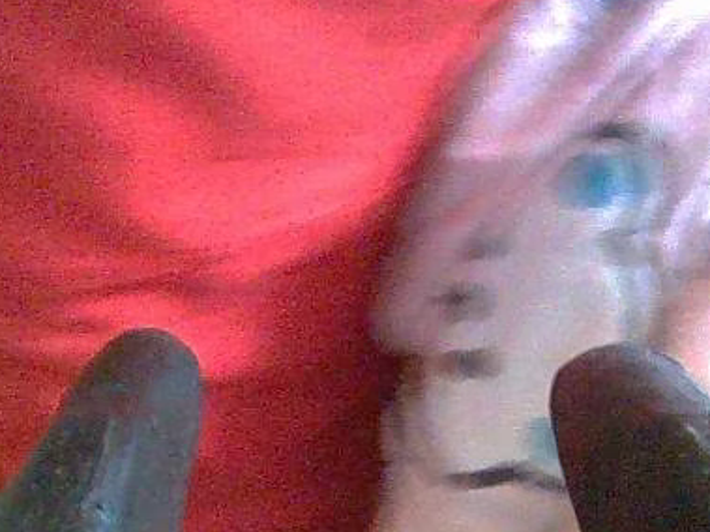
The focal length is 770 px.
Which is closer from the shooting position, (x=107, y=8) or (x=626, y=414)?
(x=626, y=414)

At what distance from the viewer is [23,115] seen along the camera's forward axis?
0.232 m

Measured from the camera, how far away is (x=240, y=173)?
0.994ft

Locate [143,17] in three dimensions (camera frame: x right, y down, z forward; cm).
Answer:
(-6.0, -7.0, 21.9)

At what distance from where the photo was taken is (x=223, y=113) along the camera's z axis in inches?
10.61

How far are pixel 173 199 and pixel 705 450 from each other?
246 mm

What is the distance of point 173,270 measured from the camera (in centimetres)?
33.1

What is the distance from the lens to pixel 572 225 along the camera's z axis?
14.20 inches

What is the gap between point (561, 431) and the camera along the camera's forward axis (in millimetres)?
104

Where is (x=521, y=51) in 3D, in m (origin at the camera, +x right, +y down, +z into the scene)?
(0.077, -0.098, 0.364)

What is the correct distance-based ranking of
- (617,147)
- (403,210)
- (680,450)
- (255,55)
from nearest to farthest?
1. (680,450)
2. (255,55)
3. (617,147)
4. (403,210)

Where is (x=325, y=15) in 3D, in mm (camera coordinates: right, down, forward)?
(-10, -83, 261)

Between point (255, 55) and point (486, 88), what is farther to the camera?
point (486, 88)

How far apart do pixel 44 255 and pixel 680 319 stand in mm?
267

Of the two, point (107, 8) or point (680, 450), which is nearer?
point (680, 450)

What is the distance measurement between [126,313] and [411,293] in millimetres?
165

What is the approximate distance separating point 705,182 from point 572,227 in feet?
0.193

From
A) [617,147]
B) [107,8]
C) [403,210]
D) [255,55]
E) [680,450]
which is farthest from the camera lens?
[403,210]

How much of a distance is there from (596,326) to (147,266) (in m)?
0.204

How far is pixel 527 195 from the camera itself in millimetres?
372

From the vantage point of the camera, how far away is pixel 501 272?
382mm

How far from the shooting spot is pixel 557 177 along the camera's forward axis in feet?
1.197

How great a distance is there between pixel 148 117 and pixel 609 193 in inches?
8.32
